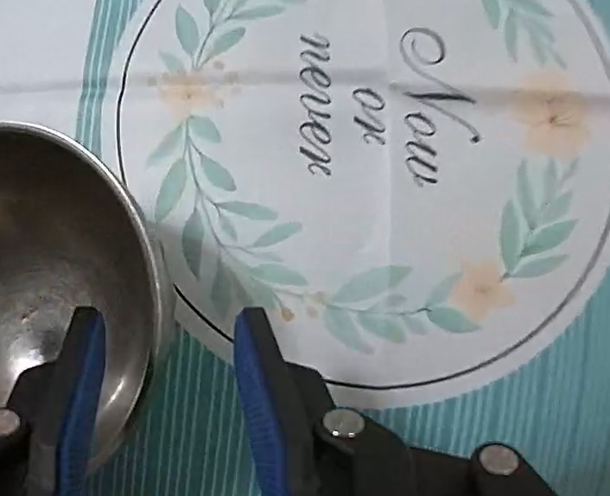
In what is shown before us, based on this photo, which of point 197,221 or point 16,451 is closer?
point 16,451

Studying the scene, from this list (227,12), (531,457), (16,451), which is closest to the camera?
(16,451)

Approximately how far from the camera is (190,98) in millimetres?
187

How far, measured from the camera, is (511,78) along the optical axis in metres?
0.180

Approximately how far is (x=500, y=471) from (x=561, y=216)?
0.402ft

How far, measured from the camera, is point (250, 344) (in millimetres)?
112

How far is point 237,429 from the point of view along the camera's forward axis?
17.6cm

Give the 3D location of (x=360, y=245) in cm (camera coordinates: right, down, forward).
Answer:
(1.9, 0.0, 17.9)

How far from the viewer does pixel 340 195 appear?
0.181 m

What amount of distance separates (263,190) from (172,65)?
0.061 metres

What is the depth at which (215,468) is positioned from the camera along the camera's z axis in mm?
175

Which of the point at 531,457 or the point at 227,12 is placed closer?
the point at 531,457

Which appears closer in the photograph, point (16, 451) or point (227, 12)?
point (16, 451)

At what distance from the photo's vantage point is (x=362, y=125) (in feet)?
0.598

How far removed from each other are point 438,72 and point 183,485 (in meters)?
0.173

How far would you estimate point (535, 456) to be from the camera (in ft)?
0.551

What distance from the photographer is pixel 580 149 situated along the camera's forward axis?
176 millimetres

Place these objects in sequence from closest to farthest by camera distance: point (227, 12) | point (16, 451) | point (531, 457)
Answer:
point (16, 451) → point (531, 457) → point (227, 12)

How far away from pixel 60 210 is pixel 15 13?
0.418 feet

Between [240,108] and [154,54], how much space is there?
0.141 ft

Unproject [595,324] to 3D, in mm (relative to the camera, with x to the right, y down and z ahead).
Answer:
(107, 30, 171)

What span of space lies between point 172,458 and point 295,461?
0.113 meters

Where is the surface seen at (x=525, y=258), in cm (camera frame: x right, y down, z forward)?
(7.8, 0.5, 17.5)
